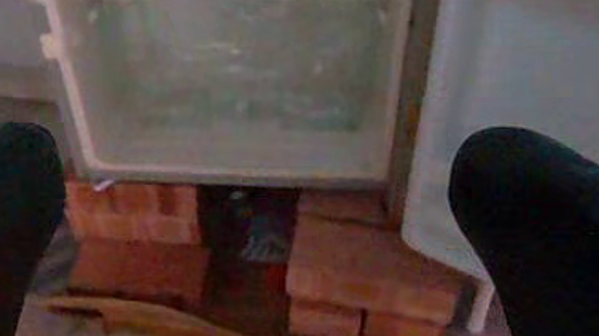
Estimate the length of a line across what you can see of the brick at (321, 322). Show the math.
Real size ~ 9.2 cm
Endpoints: (289, 317), (360, 328)
Size in the image = sqrt((360 - 289)**2 + (328 - 317)**2) = 72 px
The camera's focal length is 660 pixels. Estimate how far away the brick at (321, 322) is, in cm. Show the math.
Distance = focal length * real size / size in the image = 660 * 9.2 / 72 = 84.3 cm
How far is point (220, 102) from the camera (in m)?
0.930
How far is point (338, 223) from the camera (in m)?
0.854
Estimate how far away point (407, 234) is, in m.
0.705
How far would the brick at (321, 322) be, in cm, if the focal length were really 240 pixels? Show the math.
Distance = focal length * real size / size in the image = 240 * 9.2 / 72 = 30.7 cm
